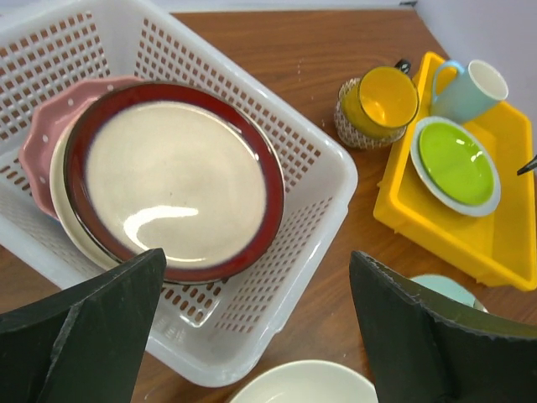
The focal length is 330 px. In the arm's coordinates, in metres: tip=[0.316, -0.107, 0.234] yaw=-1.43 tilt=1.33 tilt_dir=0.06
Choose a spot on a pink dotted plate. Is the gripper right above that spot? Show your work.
Pink dotted plate: pixel (59, 111)
Spot straight below the gripper: (199, 320)
Offset right in the picture ~ -0.164 m
Offset up in the picture ~ 0.185 m
Picture right, in the arm's axes = (cos(yaw), sin(yaw)) = (cos(-1.43), sin(-1.43)) = (0.140, -0.990)
Picture up, in the arm's axes = (-sin(yaw), cos(yaw)) = (0.990, 0.140)
Move = offset right * picture right + offset up * picture up = -0.164 * (0.140, -0.990) + 0.185 * (0.990, 0.140) = (0.160, 0.188) m
Target = tip + move = (0.316, -0.107) + (0.160, 0.188) = (0.476, 0.081) m
Distance to move = sqrt(0.160**2 + 0.188**2) = 0.247 m
Lined up (within 0.02 m)? 0.247 >= 0.02, so no
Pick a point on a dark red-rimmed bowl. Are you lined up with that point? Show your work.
Dark red-rimmed bowl: pixel (116, 101)
Spot straight below the gripper: (199, 320)
Offset right in the picture ~ -0.104 m
Offset up in the picture ~ 0.171 m
Picture right, in the arm's axes = (cos(yaw), sin(yaw)) = (cos(-1.43), sin(-1.43)) = (0.140, -0.990)
Picture up, in the arm's axes = (-sin(yaw), cos(yaw)) = (0.990, 0.140)
Move = offset right * picture right + offset up * picture up = -0.104 * (0.140, -0.990) + 0.171 * (0.990, 0.140) = (0.155, 0.127) m
Target = tip + move = (0.316, -0.107) + (0.155, 0.127) = (0.471, 0.020) m
Distance to move = sqrt(0.155**2 + 0.127**2) = 0.200 m
Lined up (within 0.02 m)? 0.200 >= 0.02, so no
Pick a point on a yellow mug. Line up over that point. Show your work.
Yellow mug: pixel (381, 104)
Spot straight below the gripper: (199, 320)
Offset right in the picture ~ 0.224 m
Offset up in the picture ~ 0.299 m
Picture right, in the arm's axes = (cos(yaw), sin(yaw)) = (cos(-1.43), sin(-1.43)) = (0.140, -0.990)
Picture up, in the arm's axes = (-sin(yaw), cos(yaw)) = (0.990, 0.140)
Move = offset right * picture right + offset up * picture up = 0.224 * (0.140, -0.990) + 0.299 * (0.990, 0.140) = (0.327, -0.180) m
Target = tip + move = (0.316, -0.107) + (0.327, -0.180) = (0.643, -0.287) m
Distance to move = sqrt(0.327**2 + (-0.180)**2) = 0.373 m
Lined up to begin with (within 0.02 m)? 0.373 >= 0.02, so no
